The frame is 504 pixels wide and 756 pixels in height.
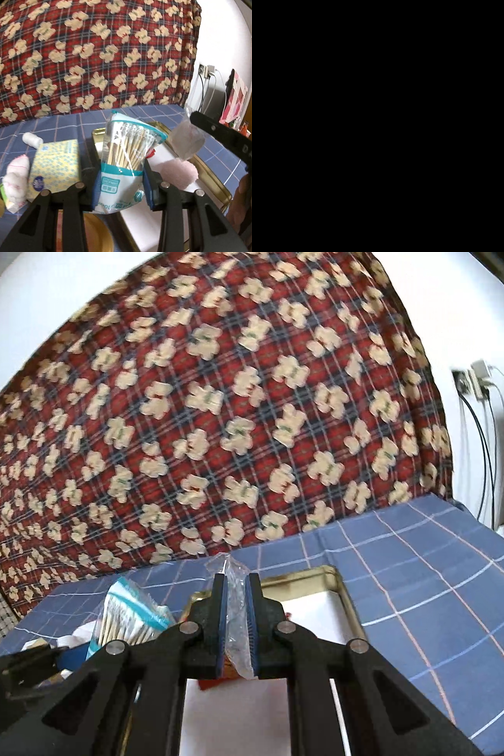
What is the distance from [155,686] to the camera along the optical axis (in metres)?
0.046

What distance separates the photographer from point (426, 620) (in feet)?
0.626

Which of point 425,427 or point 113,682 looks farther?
point 425,427

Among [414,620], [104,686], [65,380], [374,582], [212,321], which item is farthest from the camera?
[65,380]

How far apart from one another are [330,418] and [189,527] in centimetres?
38.4

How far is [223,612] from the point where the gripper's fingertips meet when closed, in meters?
0.036

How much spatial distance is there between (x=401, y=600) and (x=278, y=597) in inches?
6.57

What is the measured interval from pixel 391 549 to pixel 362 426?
255 millimetres

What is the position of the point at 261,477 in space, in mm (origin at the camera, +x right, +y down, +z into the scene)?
(19, -56, 491)

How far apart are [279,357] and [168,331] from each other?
9.37 inches

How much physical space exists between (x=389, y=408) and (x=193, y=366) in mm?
417

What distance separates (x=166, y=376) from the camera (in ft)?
1.326

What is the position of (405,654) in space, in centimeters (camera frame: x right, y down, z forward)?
(16.1, 14.7, 16.7)

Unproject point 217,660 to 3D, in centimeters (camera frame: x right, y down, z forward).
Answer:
(-1.0, 5.0, 6.4)

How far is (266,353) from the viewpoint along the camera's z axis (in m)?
0.410

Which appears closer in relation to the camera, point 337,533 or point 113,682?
point 113,682

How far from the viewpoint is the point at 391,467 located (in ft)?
1.529

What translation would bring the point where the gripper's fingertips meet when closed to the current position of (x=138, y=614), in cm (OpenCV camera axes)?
(-6.5, 2.7, 0.5)

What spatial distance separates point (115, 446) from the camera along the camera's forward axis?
445mm

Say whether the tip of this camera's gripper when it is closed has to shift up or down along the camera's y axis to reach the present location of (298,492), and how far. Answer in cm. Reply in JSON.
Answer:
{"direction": "up", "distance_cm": 6.9}

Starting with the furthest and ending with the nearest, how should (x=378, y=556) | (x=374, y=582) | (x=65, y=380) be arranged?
(x=65, y=380), (x=378, y=556), (x=374, y=582)

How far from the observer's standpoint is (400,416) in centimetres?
43.2

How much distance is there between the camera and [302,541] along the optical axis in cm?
47.2

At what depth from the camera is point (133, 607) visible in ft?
0.443

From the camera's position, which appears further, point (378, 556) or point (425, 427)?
point (425, 427)

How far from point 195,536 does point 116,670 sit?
0.486 metres

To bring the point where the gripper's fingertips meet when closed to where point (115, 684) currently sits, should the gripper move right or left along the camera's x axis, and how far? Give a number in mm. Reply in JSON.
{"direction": "left", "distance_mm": 29}
